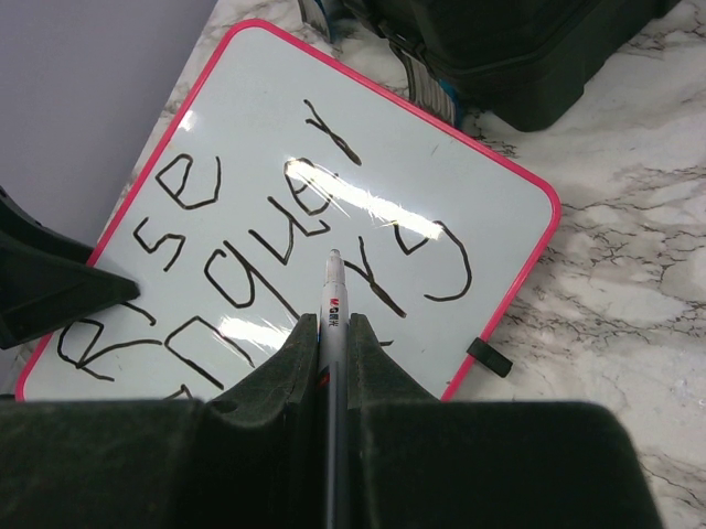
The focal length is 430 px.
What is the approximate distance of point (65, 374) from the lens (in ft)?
1.063

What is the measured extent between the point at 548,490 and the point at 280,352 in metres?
0.084

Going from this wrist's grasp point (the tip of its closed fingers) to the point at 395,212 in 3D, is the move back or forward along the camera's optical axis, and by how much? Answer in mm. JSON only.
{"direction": "forward", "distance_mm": 159}

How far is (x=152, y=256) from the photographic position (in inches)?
12.63

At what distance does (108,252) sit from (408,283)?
22.5 centimetres

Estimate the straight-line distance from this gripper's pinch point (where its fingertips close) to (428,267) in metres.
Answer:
0.167

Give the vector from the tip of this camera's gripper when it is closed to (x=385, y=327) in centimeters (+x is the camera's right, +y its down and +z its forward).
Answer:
(2.7, 2.3, 15.7)

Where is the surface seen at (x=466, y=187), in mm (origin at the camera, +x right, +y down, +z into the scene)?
(77, -56, 304)

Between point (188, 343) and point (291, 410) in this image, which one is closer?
point (291, 410)

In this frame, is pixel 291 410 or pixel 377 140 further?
pixel 377 140

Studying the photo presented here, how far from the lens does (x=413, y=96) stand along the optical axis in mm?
402

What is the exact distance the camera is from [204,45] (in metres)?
0.650

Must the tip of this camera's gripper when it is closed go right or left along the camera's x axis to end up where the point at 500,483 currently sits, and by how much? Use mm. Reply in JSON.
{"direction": "right", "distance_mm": 16}

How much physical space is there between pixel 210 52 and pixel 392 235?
505 mm

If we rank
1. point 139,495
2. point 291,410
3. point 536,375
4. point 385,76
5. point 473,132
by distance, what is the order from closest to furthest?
point 139,495 < point 291,410 < point 536,375 < point 473,132 < point 385,76

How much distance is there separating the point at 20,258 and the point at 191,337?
0.118 metres

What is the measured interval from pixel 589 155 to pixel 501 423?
0.350 metres

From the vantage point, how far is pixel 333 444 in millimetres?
96

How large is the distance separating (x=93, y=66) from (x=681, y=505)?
801 millimetres

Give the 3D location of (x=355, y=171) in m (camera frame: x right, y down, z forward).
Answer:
(0.000, -0.069, 0.311)

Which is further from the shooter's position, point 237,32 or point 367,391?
point 237,32

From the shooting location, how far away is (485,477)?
0.031m

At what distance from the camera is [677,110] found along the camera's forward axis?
0.305m

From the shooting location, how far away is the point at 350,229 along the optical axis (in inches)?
12.20

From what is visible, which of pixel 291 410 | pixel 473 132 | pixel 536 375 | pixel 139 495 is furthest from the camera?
pixel 473 132

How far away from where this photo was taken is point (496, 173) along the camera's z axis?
0.992 ft

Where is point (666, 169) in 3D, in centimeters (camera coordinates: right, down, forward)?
(21.7, -6.8, 29.8)
